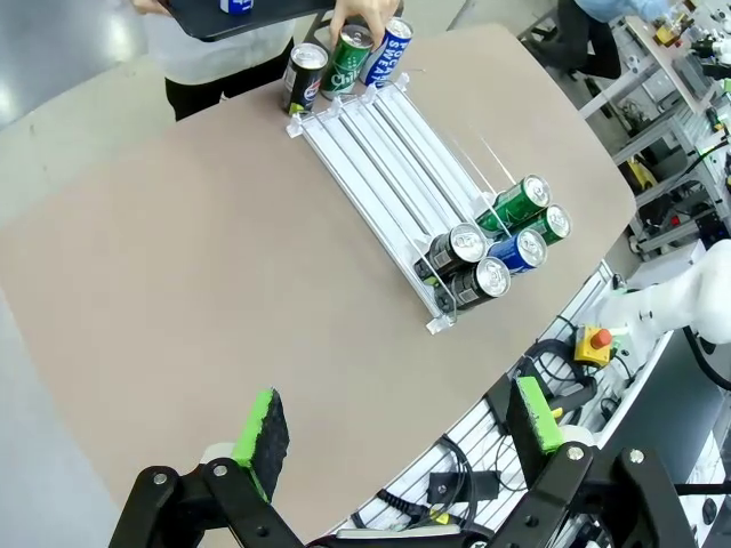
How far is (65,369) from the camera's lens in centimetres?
41.8

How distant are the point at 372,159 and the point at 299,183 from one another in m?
0.126

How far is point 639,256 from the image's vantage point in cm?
217.2

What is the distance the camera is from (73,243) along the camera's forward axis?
0.457m

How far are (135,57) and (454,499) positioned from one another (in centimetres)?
200.1

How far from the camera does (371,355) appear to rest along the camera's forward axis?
0.555m

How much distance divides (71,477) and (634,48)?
13.187 feet

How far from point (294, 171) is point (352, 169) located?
8.9 centimetres

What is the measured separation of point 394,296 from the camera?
58.8cm

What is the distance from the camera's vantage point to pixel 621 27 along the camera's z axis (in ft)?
7.528

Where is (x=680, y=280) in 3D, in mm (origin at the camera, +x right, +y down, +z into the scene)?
(670, 2, 697)

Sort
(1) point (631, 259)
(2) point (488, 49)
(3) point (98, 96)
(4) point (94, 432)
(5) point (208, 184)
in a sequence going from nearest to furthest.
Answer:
(4) point (94, 432) → (5) point (208, 184) → (2) point (488, 49) → (3) point (98, 96) → (1) point (631, 259)

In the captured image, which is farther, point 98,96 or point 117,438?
point 98,96

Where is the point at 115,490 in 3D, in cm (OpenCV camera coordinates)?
(-30.9, 26.3, 40.1)

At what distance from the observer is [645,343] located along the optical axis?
0.786 m

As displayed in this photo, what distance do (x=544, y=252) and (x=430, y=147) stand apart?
0.274 metres

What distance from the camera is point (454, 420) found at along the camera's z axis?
0.567m

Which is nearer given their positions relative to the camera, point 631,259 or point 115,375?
point 115,375

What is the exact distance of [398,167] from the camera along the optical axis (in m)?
0.640

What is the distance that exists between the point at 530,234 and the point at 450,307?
15.0cm

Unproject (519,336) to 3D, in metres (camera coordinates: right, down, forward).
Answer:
(0.253, 0.093, 0.641)

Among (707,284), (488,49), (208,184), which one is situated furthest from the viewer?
(488,49)

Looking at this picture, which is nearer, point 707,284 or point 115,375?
point 115,375
